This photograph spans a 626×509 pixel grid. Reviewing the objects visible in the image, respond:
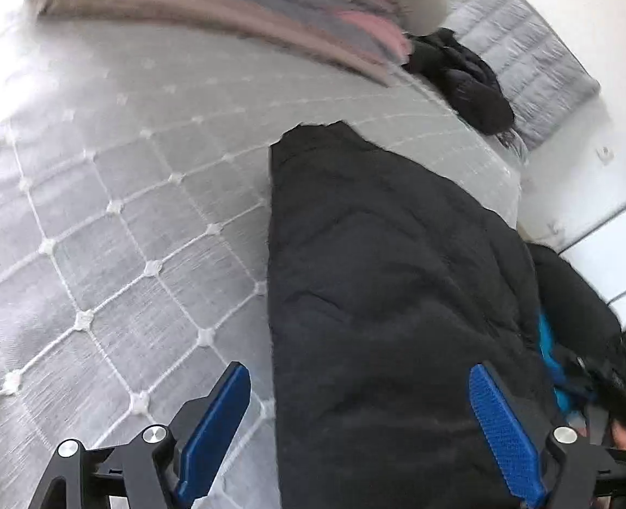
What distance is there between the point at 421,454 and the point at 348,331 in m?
0.087

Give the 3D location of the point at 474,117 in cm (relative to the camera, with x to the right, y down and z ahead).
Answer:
(62.6, -56.5, 115.5)

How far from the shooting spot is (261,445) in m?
0.208

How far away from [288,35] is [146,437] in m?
0.759

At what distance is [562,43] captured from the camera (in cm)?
118.2

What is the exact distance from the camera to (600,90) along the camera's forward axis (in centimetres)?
122.3

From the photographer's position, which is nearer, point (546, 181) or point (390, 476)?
point (390, 476)

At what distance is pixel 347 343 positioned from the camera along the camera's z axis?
18.9 cm

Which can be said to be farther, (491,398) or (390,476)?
(390,476)

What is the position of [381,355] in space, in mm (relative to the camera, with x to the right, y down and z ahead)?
(39, 58, 184)

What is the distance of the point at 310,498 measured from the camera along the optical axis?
15.4 cm

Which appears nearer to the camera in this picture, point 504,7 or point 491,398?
point 491,398

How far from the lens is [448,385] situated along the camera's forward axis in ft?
0.600

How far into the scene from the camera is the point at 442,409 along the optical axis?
0.578ft

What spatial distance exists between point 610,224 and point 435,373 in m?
2.209

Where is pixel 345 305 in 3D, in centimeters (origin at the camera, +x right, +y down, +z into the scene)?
(2.0, 3.1, 20.3)

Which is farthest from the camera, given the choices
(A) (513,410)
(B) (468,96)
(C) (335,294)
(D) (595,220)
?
(D) (595,220)

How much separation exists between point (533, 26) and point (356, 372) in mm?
2068

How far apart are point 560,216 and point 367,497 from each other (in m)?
2.235

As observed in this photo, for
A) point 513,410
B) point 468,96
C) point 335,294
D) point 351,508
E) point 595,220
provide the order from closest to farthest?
point 513,410 < point 351,508 < point 335,294 < point 468,96 < point 595,220

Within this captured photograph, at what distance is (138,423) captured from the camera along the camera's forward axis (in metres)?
0.178

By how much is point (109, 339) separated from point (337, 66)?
0.766 m

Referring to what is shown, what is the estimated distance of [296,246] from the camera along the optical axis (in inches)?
9.50
